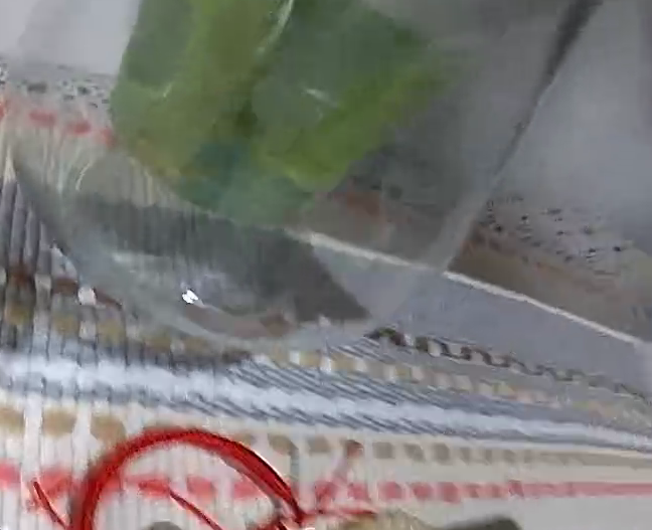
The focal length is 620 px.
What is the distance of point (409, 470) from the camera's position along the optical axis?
7.52 inches

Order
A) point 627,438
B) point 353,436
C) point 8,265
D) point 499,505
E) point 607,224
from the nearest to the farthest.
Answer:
1. point 8,265
2. point 353,436
3. point 499,505
4. point 627,438
5. point 607,224

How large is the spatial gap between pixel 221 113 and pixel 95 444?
3.33 inches

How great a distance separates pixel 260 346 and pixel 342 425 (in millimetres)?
35

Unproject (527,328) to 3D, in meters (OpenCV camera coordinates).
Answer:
(0.097, 0.026, 0.285)

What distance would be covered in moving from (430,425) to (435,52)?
130 mm

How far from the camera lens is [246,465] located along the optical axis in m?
0.158

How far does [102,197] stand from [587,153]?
259 mm

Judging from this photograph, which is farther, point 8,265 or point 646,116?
point 646,116

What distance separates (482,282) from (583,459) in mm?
92

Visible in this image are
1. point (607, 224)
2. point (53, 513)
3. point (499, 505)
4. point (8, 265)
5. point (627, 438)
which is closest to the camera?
point (53, 513)

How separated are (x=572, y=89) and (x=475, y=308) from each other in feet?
0.389

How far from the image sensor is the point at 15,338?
0.142 metres

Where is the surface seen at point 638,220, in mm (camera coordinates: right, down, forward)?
(206, -37, 369)

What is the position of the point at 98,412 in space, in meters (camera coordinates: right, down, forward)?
(-0.056, 0.036, 0.143)

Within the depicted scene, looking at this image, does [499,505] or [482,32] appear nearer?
[482,32]

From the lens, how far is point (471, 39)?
0.123 m

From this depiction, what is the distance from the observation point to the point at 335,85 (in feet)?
0.423

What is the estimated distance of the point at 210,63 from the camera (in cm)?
12.7

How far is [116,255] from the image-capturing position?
162 mm

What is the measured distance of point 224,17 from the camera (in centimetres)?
11.8

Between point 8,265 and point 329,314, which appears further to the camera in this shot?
point 329,314

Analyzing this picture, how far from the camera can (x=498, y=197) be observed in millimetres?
317
